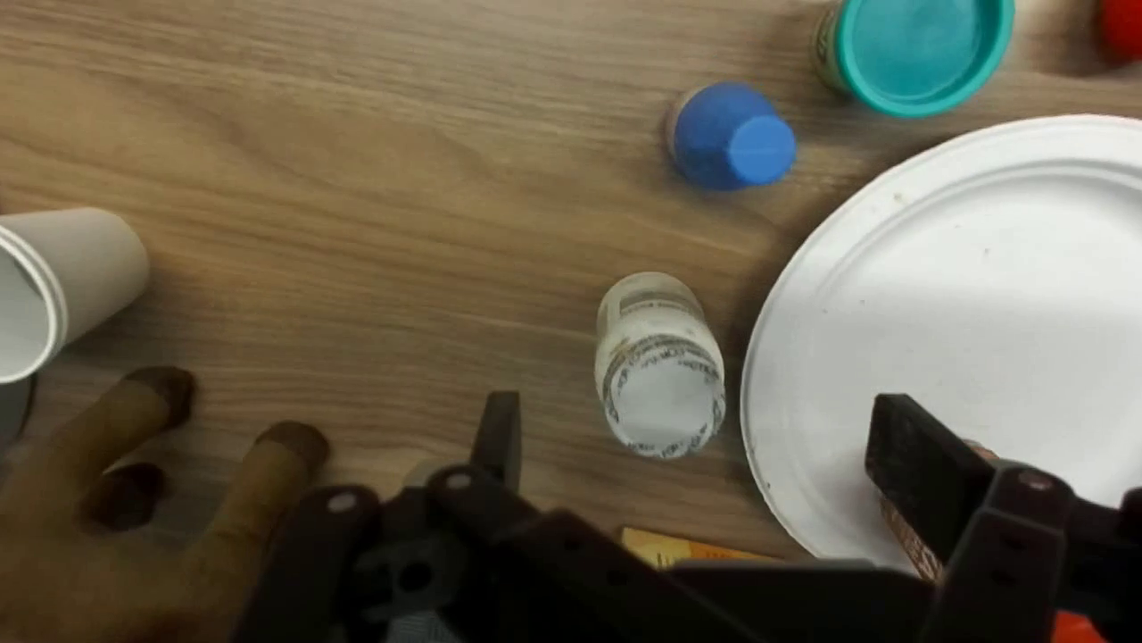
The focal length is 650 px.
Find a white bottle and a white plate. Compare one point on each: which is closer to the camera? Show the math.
White bottle: pixel (660, 367), depth: about 20.7 cm
White plate: pixel (957, 293), depth: about 27.7 cm
Comparison: 20.7 < 27.7
Answer: white bottle
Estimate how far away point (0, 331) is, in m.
0.240
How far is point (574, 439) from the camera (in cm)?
31.2
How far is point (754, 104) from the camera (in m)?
0.185
